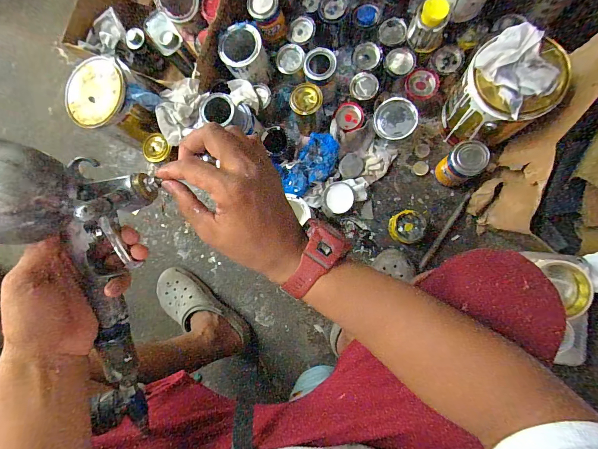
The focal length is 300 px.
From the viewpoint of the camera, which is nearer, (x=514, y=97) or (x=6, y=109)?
(x=514, y=97)

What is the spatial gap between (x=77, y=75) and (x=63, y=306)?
2.064 ft

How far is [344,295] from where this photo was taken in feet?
0.912

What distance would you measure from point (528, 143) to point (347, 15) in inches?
19.24

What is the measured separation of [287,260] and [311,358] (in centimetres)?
57.8

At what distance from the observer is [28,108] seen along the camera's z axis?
1.011 metres

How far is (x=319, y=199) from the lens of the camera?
78.2 centimetres

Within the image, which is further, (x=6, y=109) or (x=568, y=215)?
(x=6, y=109)

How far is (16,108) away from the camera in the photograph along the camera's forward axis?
3.351 ft

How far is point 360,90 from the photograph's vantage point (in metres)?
0.728

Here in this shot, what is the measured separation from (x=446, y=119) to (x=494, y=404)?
638mm

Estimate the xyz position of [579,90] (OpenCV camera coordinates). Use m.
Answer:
(0.514, -0.246, 0.555)

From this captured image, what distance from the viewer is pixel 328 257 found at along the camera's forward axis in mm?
280

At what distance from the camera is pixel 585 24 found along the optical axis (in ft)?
1.939

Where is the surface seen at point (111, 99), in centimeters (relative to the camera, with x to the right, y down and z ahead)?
(-40.5, -26.9, 65.6)

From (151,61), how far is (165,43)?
6.58 inches

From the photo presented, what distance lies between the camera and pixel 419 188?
0.759 metres

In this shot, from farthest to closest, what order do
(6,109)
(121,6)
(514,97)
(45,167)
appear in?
(6,109)
(121,6)
(514,97)
(45,167)

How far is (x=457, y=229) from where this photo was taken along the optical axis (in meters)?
0.720

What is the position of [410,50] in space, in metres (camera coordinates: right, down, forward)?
(0.260, -0.407, 0.710)

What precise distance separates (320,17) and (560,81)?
509 millimetres

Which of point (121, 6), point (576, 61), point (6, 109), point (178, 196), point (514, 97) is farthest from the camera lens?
point (6, 109)

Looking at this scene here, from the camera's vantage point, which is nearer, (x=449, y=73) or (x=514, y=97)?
(x=514, y=97)
